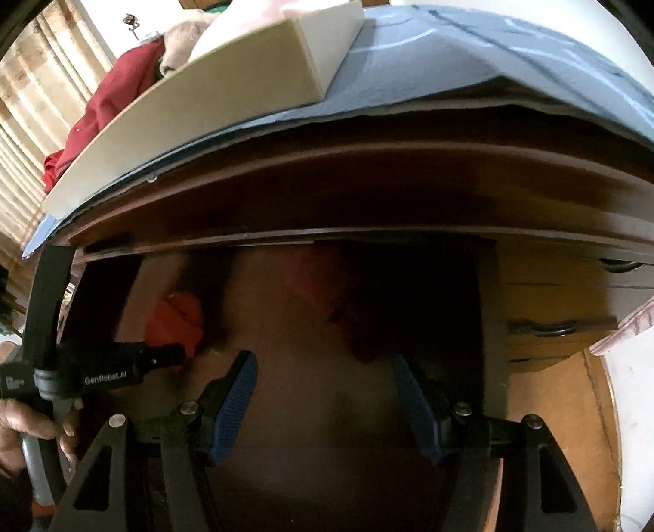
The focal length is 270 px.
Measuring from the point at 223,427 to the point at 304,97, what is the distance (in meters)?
0.10

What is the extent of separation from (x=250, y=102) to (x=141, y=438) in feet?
0.36

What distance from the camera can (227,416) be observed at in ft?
0.24

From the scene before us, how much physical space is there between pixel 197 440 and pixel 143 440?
0.02 metres

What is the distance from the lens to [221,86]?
2.61 inches

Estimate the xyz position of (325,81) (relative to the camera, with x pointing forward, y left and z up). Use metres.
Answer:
(0.068, 0.000, 0.057)

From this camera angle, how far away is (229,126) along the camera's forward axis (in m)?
0.08

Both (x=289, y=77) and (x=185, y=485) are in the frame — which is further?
(x=289, y=77)

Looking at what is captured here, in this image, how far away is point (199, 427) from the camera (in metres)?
0.06

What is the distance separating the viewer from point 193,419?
62 millimetres

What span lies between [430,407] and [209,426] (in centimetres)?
6.8

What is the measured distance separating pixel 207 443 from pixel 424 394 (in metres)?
0.07

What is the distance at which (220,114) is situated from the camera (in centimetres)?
7.7

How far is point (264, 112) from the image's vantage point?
0.08m

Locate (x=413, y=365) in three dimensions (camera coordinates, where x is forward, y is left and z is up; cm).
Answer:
(9.6, -3.4, -3.9)

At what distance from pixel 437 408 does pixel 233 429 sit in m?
0.07

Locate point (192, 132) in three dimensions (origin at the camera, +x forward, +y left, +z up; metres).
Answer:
(0.083, 0.051, 0.052)

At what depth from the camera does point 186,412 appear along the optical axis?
64mm

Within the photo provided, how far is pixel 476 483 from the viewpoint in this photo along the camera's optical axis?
38 mm

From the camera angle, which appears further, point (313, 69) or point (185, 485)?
point (313, 69)
